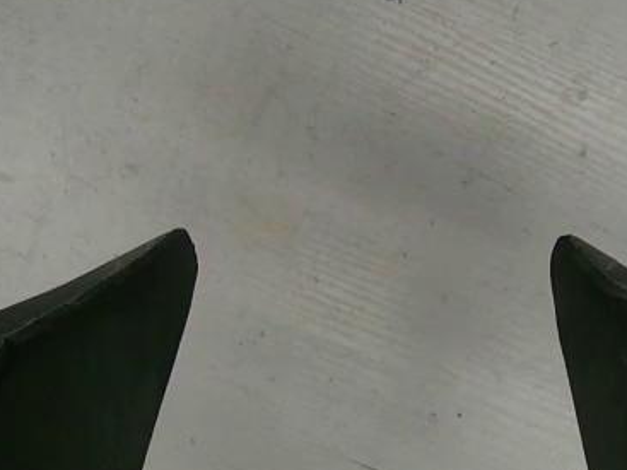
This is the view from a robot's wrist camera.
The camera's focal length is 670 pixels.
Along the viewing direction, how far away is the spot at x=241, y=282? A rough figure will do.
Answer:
Roughly 11 inches.
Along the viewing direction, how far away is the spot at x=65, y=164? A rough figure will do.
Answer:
Roughly 12 inches.
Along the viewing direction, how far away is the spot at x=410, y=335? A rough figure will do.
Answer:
Roughly 11 inches.
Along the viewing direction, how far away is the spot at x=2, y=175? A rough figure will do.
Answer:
Roughly 12 inches.
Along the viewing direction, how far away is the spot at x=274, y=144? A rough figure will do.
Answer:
Roughly 11 inches.
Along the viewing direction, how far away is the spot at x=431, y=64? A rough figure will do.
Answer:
Roughly 10 inches.
